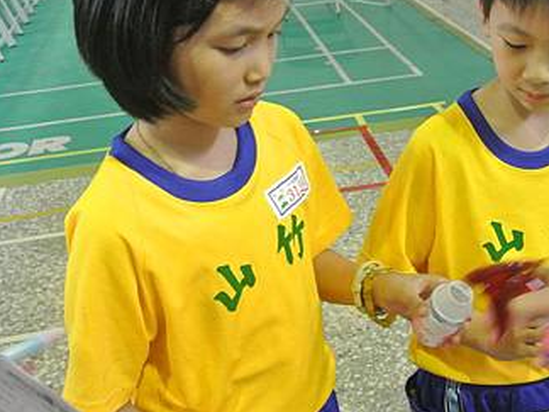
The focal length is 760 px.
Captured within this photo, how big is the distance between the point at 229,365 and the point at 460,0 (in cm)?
594

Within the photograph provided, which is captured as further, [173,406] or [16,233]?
[16,233]

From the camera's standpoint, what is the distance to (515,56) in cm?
110

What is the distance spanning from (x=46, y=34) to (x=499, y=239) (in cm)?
637

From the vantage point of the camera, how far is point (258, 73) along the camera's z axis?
93cm

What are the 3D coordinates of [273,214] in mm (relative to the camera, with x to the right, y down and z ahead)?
(0, 11, 1048)

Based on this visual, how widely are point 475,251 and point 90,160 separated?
303 centimetres

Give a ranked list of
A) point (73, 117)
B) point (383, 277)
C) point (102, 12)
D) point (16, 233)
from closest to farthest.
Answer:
point (102, 12) → point (383, 277) → point (16, 233) → point (73, 117)

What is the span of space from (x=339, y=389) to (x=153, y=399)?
1.10m

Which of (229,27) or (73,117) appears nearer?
(229,27)

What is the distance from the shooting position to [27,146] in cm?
425

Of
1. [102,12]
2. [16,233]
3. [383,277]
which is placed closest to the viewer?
[102,12]

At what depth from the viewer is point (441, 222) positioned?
46.1 inches

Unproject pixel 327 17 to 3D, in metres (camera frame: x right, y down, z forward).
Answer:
(0.45, -1.58, 6.31)

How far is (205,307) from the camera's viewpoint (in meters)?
0.98

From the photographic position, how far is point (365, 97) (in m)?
4.35

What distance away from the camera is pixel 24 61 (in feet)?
19.9

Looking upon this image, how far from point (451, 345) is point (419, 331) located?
147 mm

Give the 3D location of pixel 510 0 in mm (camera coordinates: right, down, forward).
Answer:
(348, -303, 1085)

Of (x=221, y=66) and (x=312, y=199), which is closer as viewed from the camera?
(x=221, y=66)

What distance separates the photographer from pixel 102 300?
0.91m

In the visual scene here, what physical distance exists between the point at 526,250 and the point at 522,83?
0.26 m

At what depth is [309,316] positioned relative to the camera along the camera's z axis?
3.64 ft
